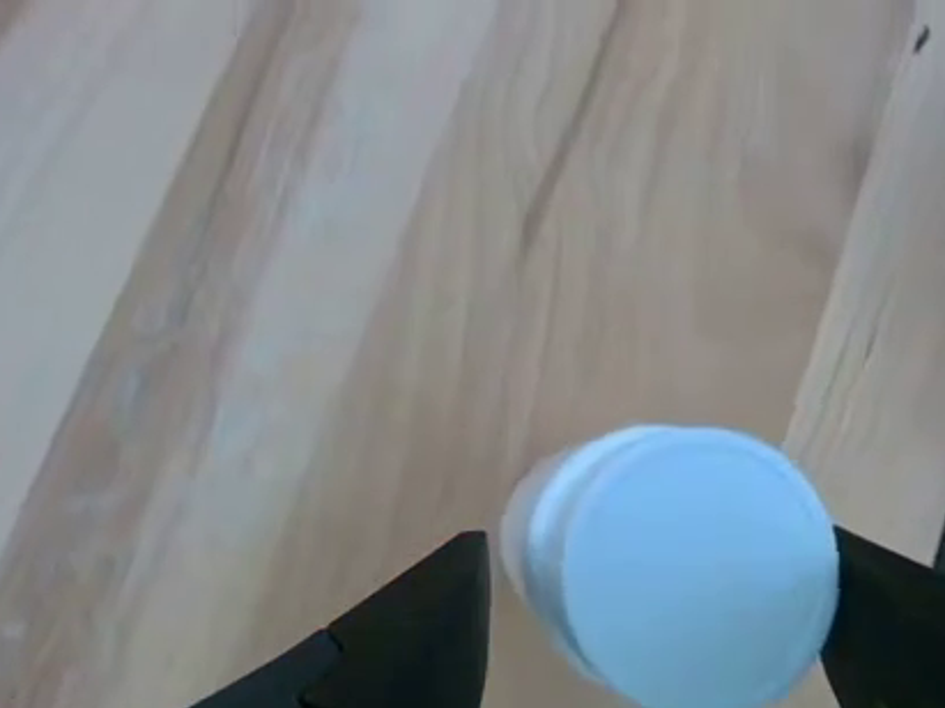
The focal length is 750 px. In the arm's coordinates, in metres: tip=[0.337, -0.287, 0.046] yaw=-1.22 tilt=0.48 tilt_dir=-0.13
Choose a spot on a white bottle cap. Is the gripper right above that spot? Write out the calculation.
White bottle cap: at (667, 527)
Going straight down, the gripper lands at: (643, 552)
Gap right in the picture: about -0.005 m, ignoring height (the point only appears right of the landing spot because of the viewpoint)
Gap up in the picture: about 0.005 m
Picture right, in the arm's axes = (cos(yaw), sin(yaw)) = (cos(-1.22), sin(-1.22)) = (0.344, -0.939)
Picture up, in the arm's axes = (-sin(yaw), cos(yaw)) = (0.939, 0.344)
Move = gap right * picture right + gap up * picture up = -0.005 * (0.344, -0.939) + 0.005 * (0.939, 0.344) = (0.003, 0.006) m
Goal = tip + move = (0.337, -0.287) + (0.003, 0.006) = (0.340, -0.281) m
Distance to move = sqrt(0.003^2 + 0.006^2) = 0.007 m
Lined up (within 0.02 m)? 0.007 < 0.02, so yes
